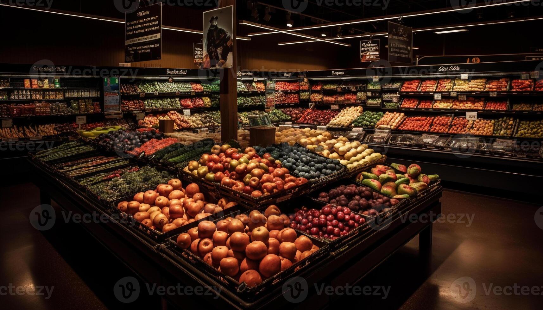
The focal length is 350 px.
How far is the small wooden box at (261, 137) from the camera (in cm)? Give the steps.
Endpoints: (249, 136), (275, 136)
Physical size ~ 30.8 cm
Size in the image = 275 - 249 = 26 px
Distance = focal length * physical size / size in the image = 350 * 30.8 / 26 = 414.6 cm
